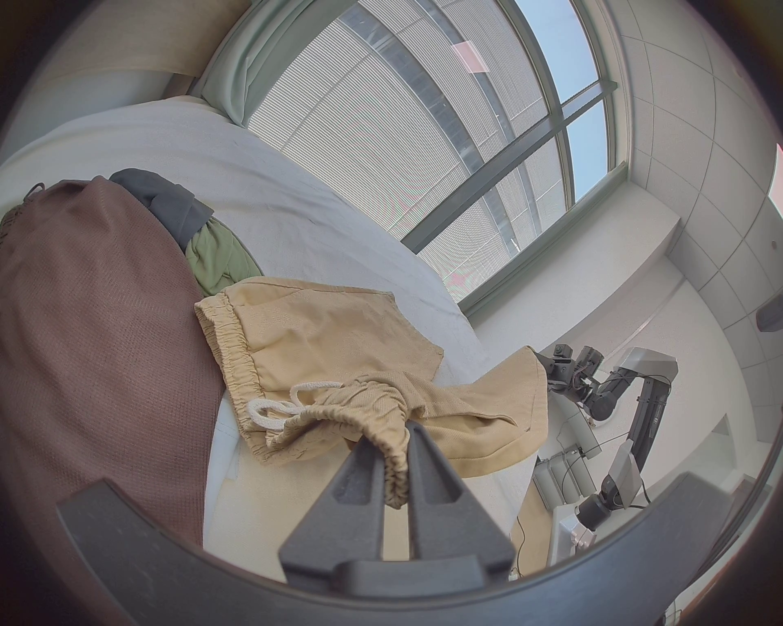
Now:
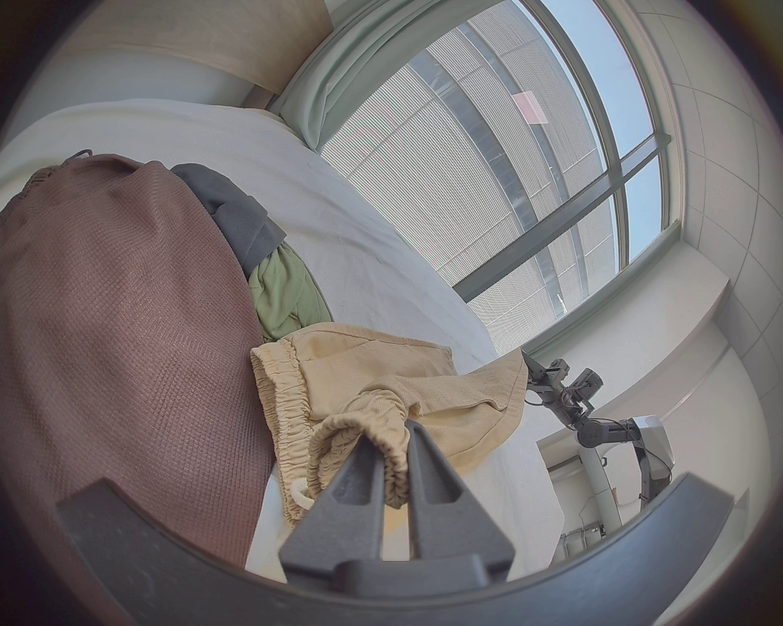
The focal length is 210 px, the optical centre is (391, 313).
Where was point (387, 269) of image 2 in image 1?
[322, 229]
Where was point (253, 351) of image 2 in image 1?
[196, 304]
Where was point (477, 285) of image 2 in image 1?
[426, 234]
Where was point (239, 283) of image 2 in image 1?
[178, 256]
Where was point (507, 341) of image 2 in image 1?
[465, 285]
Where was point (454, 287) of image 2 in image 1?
[402, 240]
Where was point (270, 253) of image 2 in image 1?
[199, 228]
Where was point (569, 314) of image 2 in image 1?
[519, 254]
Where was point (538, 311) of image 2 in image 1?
[488, 254]
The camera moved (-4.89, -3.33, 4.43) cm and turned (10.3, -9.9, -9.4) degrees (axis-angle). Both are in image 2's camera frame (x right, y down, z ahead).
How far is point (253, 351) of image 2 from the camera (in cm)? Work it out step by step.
In image 1: (196, 304)
Lens distortion: too large to triangulate
Depth by eye ≈ 13.7 cm
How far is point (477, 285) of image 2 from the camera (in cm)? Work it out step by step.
In image 1: (426, 234)
Lens distortion: small
With the camera's turn undone = (426, 234) rotated by (-10.3, 9.9, 9.4) degrees = (472, 282)
Parallax in x = 472 - 477 = -5 px, too small to triangulate
Depth by eye ≈ 144.0 cm
